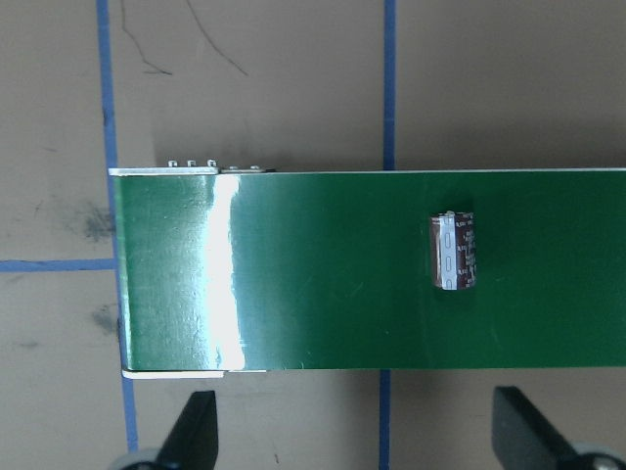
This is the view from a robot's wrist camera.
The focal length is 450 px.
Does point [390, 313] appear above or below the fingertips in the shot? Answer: Above
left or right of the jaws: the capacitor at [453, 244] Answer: Right
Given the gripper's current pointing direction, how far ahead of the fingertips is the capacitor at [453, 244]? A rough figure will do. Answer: 16 centimetres
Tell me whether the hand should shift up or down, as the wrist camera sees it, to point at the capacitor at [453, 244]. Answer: Up
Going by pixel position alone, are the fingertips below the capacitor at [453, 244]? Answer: Yes
